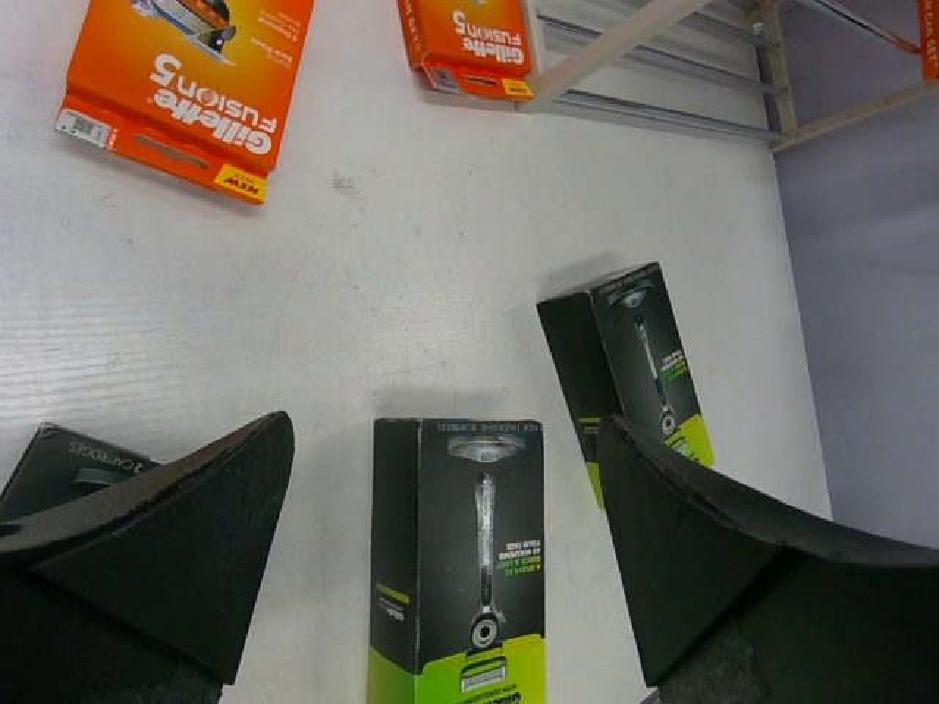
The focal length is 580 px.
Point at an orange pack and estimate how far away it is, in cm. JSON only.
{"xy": [181, 84], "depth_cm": 29.1}
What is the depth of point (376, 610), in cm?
34.4
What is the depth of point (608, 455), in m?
0.14
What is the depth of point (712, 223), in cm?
63.0
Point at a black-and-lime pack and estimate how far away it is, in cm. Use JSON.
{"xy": [458, 484], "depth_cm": 33.4}
